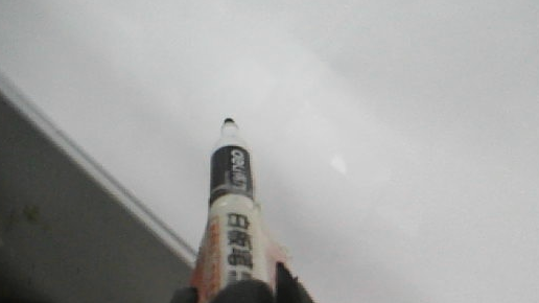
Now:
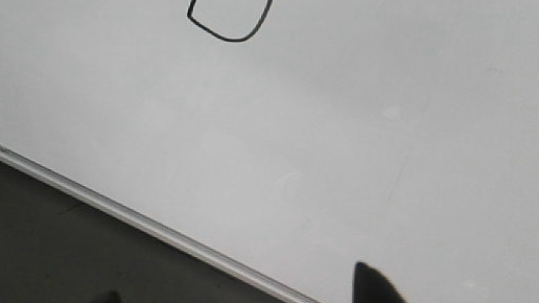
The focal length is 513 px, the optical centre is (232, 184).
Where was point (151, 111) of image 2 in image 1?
hidden
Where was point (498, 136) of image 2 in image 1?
out of view
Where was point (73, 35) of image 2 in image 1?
[150, 32]
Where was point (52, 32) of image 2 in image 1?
[126, 23]
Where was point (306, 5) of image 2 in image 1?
[472, 78]
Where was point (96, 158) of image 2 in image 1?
[154, 175]
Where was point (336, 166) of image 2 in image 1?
[452, 285]
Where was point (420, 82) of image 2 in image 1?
out of view
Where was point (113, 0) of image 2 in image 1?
[204, 3]
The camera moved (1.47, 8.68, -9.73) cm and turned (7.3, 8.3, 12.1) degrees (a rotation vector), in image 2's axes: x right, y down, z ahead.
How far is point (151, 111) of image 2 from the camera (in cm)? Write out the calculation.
Match in image 1: hidden, so can't triangulate
Estimated depth ≈ 43.9 cm
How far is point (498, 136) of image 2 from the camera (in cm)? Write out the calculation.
Match in image 1: out of view, so can't triangulate
Estimated depth ≈ 34.9 cm
